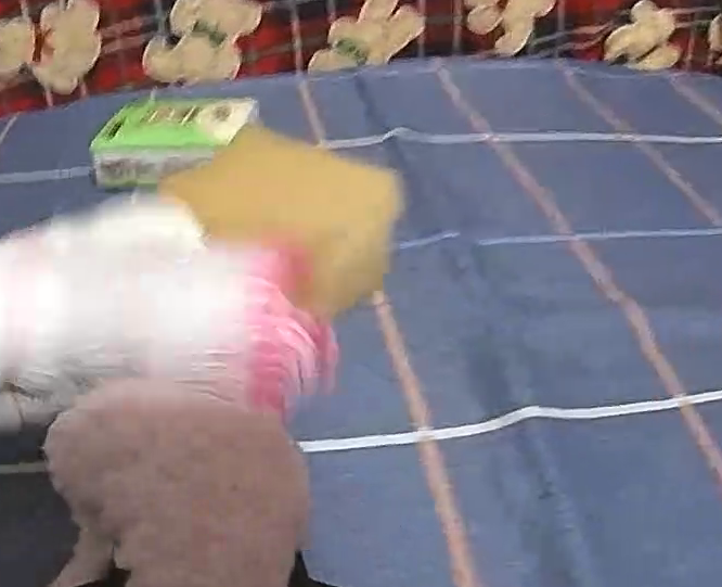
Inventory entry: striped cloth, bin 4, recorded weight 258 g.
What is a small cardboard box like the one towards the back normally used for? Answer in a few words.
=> Holding or packaging items
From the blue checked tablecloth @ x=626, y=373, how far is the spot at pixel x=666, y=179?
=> about 15.6 centimetres
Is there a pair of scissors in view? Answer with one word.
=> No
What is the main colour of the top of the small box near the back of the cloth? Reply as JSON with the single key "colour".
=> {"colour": "green"}
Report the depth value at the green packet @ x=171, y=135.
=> about 28.0 centimetres
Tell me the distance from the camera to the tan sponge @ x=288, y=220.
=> about 19.4 centimetres
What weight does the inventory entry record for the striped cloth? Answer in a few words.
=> 258 g
